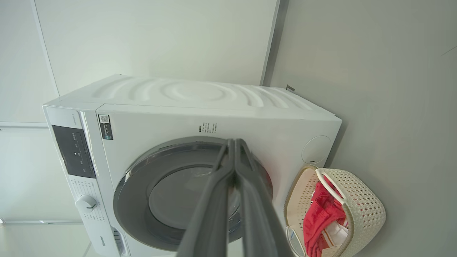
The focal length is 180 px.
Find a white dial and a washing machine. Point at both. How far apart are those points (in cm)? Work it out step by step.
White dial: pixel (86, 202), depth ≈ 43.7 cm
Washing machine: pixel (115, 119), depth ≈ 35.9 cm
Gap in the image plane ≈ 24.6 cm
Depth gap = 43.7 - 35.9 = 7.8 cm
Distance = √(gap in the image plane² + depth gap²) = √(24.6² + 7.8²) = 25.8 cm
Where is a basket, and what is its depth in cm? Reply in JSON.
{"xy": [362, 205], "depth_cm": 36.1}
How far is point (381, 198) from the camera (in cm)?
41.2
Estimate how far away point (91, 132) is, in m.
0.36
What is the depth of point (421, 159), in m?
0.34
